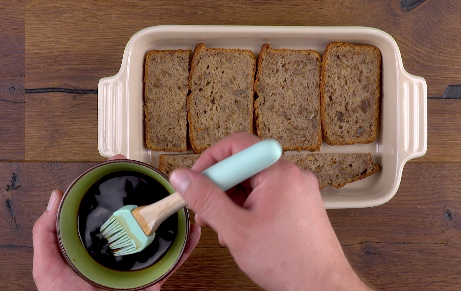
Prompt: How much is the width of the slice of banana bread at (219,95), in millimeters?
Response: About 71 millimeters

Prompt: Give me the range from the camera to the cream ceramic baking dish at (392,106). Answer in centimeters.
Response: About 43.4 centimeters

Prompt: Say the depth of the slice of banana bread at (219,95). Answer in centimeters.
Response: About 44.8 centimeters

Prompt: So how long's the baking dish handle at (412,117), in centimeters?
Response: About 8.8 centimeters

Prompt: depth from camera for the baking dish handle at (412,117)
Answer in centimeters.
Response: About 42.6 centimeters

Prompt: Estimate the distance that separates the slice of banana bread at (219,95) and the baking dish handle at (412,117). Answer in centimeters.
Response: About 20.5 centimeters

